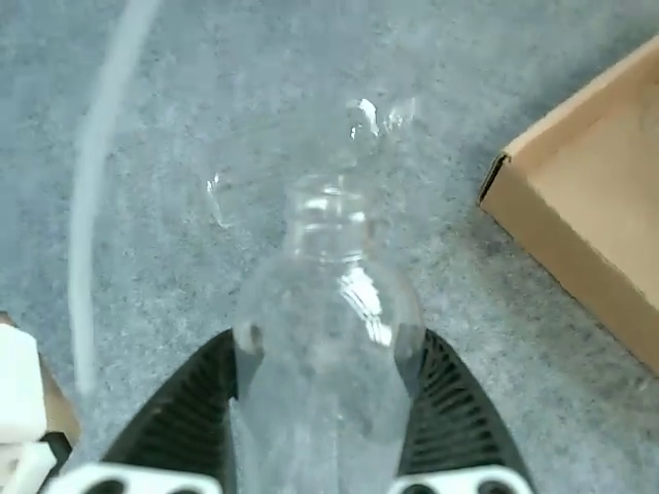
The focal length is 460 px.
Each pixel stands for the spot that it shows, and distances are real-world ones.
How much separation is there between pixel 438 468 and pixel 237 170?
19.2 centimetres

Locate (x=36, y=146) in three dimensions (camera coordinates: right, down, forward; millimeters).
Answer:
(-162, -54, 248)

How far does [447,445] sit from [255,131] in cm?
20.5

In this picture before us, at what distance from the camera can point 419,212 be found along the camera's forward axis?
23.3 centimetres

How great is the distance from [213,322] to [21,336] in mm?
73

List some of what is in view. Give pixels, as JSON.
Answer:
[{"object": "clear bottle", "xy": [331, 309]}]

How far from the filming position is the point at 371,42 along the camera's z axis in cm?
28.1

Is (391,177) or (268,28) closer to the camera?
(391,177)

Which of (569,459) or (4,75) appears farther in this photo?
(4,75)

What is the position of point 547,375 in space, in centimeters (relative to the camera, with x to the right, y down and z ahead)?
(8.9, 5.5, 20.1)

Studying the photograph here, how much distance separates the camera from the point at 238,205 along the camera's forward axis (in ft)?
0.767

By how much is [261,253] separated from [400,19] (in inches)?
6.93

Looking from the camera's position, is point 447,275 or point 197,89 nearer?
point 447,275

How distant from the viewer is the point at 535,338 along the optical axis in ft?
0.681

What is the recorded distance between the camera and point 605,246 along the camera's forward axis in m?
0.225

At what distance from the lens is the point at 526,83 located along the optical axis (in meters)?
0.268

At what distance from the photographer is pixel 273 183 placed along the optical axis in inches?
9.41

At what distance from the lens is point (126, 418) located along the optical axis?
19.2cm
